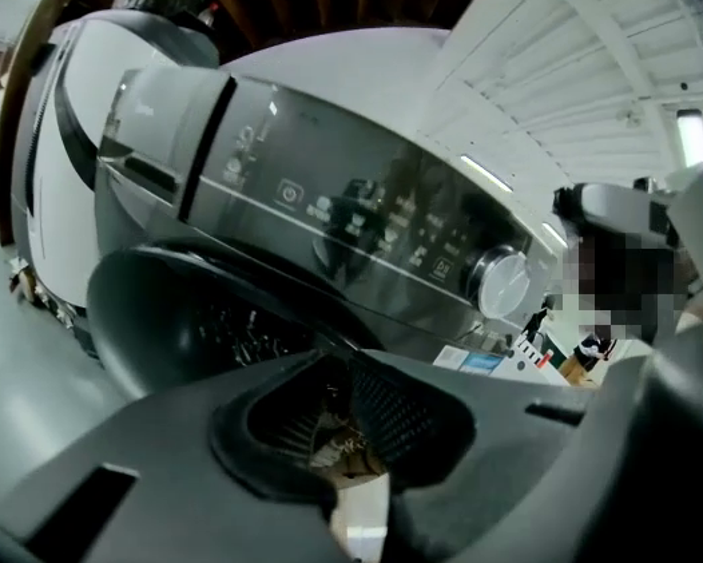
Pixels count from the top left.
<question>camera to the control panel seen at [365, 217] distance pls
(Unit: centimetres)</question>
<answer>14.6 cm</answer>
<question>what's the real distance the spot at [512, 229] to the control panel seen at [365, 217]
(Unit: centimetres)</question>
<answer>14.3 cm</answer>
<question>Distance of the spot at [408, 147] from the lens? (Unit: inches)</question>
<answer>5.1 in</answer>
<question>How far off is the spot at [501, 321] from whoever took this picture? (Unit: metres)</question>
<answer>0.199 m</answer>
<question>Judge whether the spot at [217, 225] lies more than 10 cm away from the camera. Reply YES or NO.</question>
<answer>YES</answer>
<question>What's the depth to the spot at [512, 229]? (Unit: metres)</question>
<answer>0.161 m</answer>
